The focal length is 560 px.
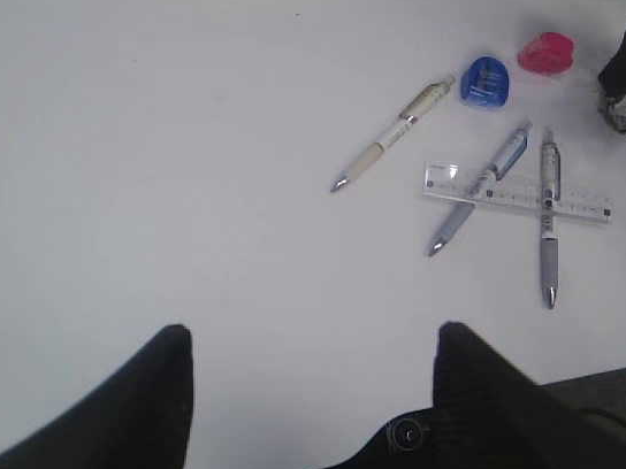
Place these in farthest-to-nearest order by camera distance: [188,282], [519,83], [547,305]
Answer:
1. [519,83]
2. [547,305]
3. [188,282]

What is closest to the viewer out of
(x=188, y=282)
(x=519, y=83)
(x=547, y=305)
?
(x=188, y=282)

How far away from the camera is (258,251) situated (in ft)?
1.408

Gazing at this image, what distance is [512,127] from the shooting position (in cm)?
48.5

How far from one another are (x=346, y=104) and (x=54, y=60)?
233 millimetres

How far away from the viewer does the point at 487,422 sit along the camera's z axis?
0.091m

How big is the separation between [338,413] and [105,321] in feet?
0.588

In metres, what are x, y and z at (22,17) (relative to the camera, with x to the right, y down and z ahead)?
(-0.228, -0.171, 0.440)

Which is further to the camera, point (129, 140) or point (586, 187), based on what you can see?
point (586, 187)

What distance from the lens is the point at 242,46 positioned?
0.463 metres

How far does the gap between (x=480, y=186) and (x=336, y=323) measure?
0.160m

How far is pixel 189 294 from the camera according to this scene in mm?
415

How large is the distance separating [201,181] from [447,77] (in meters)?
0.227

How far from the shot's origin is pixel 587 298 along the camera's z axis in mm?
462

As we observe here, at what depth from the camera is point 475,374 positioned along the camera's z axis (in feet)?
0.315

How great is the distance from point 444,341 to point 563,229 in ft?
1.325

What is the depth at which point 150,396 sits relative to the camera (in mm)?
92

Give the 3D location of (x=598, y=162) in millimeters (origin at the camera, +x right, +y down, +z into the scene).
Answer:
(244, -62, 490)

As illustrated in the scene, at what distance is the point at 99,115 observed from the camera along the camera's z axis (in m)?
0.433

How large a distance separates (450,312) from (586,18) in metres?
0.304

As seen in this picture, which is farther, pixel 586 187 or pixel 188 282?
pixel 586 187

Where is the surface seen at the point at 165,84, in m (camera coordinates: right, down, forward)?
(-0.118, -0.119, 0.446)

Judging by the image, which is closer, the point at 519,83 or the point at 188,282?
the point at 188,282
